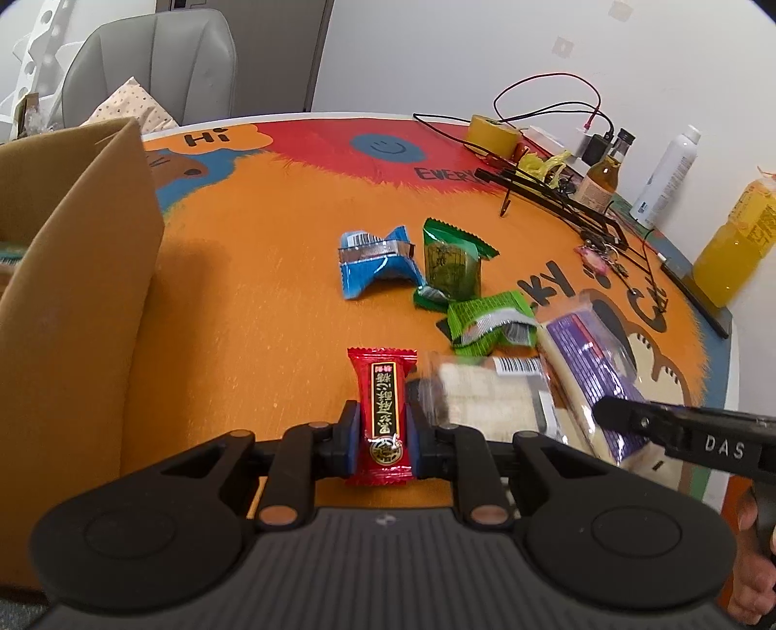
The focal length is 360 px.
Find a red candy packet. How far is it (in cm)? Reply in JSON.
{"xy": [381, 368], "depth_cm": 16.1}
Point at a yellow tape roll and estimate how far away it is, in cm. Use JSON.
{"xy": [489, 134], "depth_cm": 47.1}
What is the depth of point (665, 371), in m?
0.275
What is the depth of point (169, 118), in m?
0.688
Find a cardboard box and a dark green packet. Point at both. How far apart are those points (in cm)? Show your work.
Cardboard box: pixel (73, 342), depth: about 9.0 cm
Dark green packet: pixel (454, 252), depth: about 22.5 cm
Gap across the image: about 16.0 cm
Depth gap = 22.5 - 9.0 = 13.5 cm
Total distance = sqrt(gap across the image^2 + depth gap^2) = sqrt(16.0^2 + 13.5^2) = 20.9 cm
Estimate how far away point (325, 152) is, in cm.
37.3
